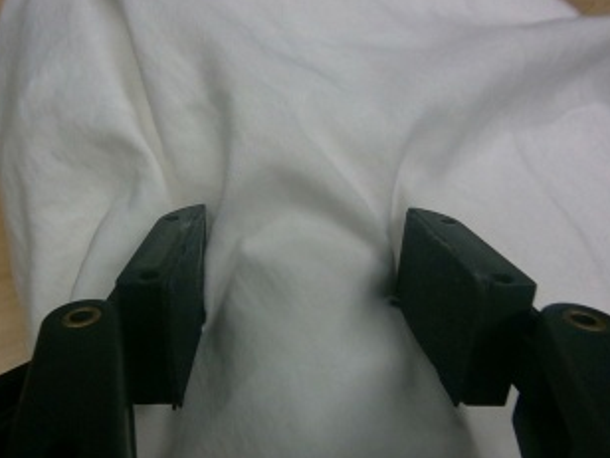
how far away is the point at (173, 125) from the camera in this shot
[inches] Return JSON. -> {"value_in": 5.3}
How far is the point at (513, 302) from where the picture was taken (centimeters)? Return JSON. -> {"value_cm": 7.6}
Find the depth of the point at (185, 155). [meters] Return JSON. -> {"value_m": 0.133}
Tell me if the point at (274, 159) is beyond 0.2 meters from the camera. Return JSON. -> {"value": false}
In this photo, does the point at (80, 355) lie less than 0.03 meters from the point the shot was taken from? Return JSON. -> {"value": false}
